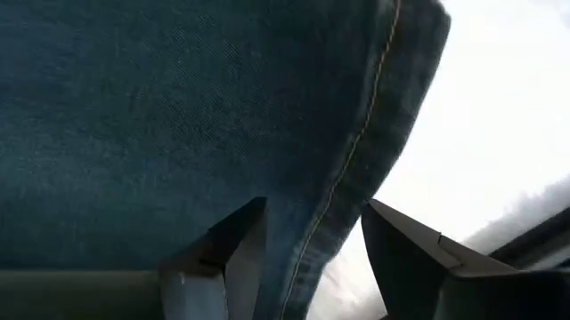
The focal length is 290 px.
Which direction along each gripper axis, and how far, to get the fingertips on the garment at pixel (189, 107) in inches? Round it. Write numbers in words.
Two inches to the left; one inch up; one inch forward

